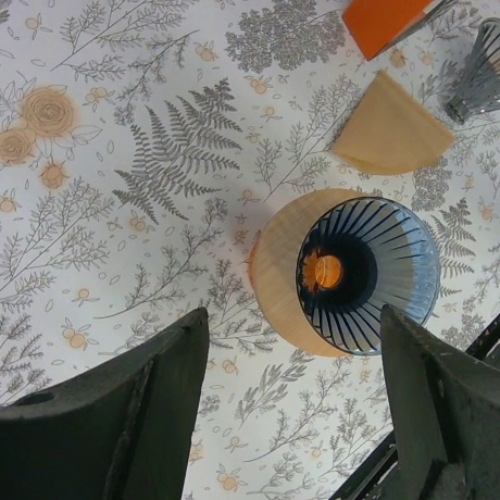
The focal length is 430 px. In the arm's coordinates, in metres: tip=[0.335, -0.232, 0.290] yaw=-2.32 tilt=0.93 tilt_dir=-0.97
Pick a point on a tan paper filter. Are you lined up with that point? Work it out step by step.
Tan paper filter: pixel (390, 136)
Where the gripper would land if it went straight down: (217, 291)
Offset right in the picture ≈ 0.185 m
Offset up in the picture ≈ 0.167 m
Picture right, in the arm's axes = (cos(yaw), sin(yaw)) = (cos(-2.32), sin(-2.32)) = (-0.681, -0.732)
Picture up, in the arm's axes = (-sin(yaw), cos(yaw)) = (0.732, -0.681)
Move = offset right × picture right + offset up × picture up = 0.185 × (-0.681, -0.732) + 0.167 × (0.732, -0.681) = (-0.004, -0.249) m
New position = tip + move = (0.335, -0.232) + (-0.004, -0.249) = (0.331, -0.481) m
Distance to move = √((-0.004)² + (-0.249)²) = 0.249 m
Lined up (within 0.02 m)? 0.249 ≥ 0.02, so no
